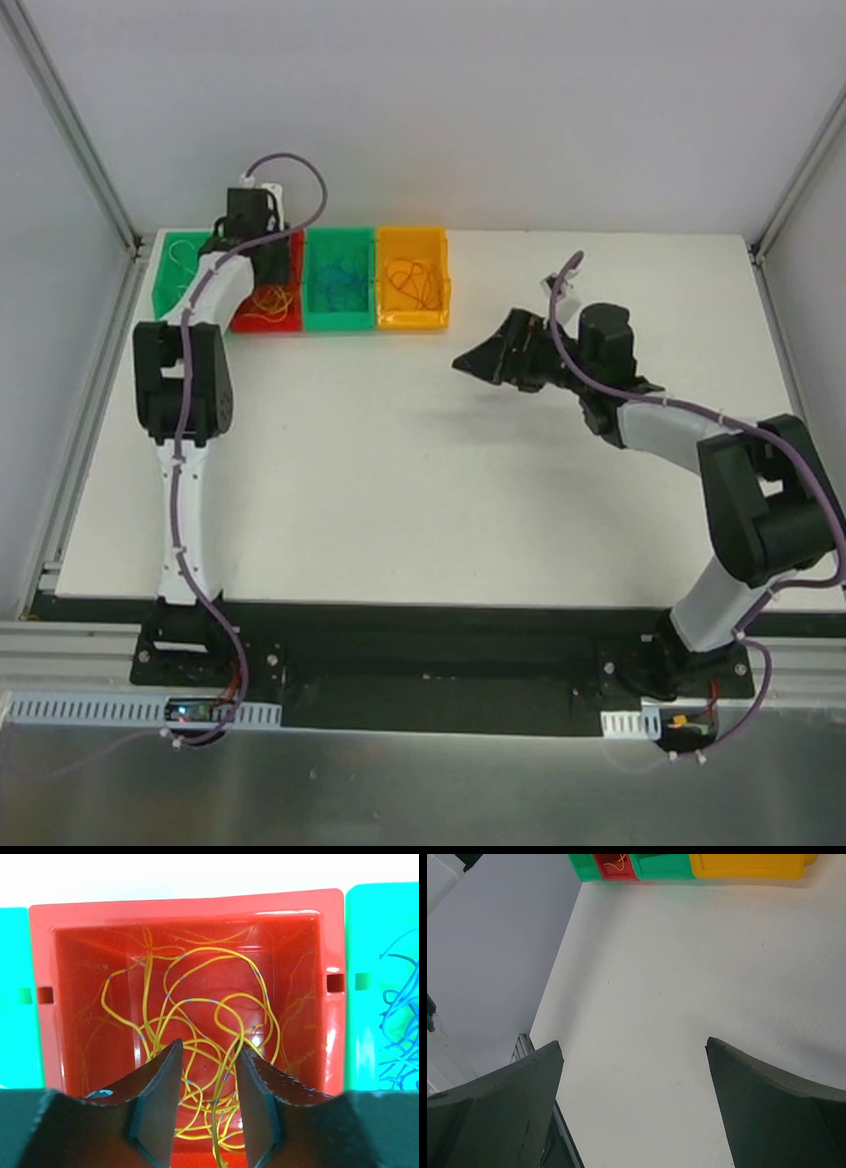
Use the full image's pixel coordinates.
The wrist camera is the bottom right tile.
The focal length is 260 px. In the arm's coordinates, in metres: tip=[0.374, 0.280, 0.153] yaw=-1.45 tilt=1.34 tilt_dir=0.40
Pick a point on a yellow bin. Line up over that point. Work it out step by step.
Yellow bin: pixel (748, 866)
Going straight down, the gripper lands at: (749, 1065)
Offset right in the image ~ 0.044 m
Offset up in the image ~ 0.175 m
Image right, in the arm's axes = (cos(yaw), sin(yaw)) = (cos(-1.45), sin(-1.45)) = (0.121, -0.993)
Image up, in the arm's axes = (-sin(yaw), cos(yaw)) = (0.993, 0.121)
Move = offset right * image right + offset up * image up = 0.044 * (0.121, -0.993) + 0.175 * (0.993, 0.121) = (0.179, -0.023) m
New position = tip + move = (0.374, 0.280) + (0.179, -0.023) = (0.553, 0.257) m
Distance to move = sqrt(0.179**2 + (-0.023)**2) = 0.180 m
Lined up already (within 0.02 m)? 0.180 >= 0.02, so no
